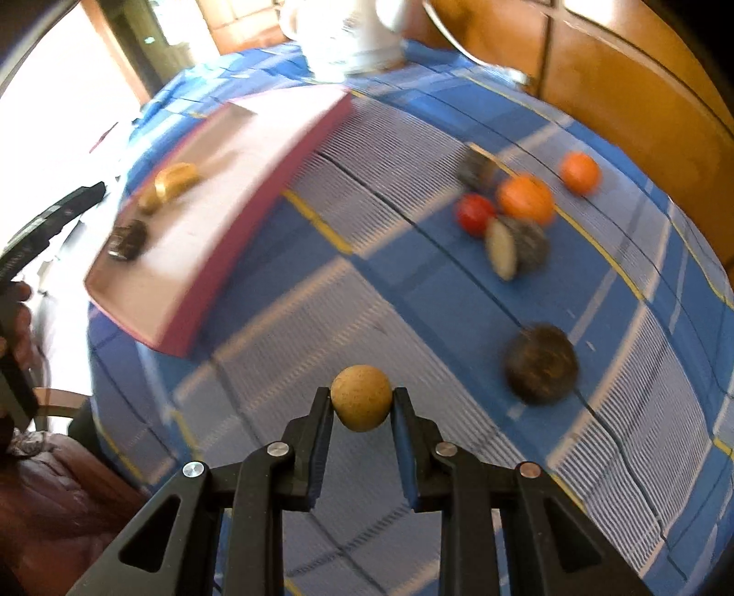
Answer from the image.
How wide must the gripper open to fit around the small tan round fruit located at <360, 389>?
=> 0.024 m
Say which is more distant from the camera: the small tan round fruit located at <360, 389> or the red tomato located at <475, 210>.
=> The red tomato
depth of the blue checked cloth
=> 0.158 m
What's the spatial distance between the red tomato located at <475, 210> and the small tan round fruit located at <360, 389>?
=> 0.127 m
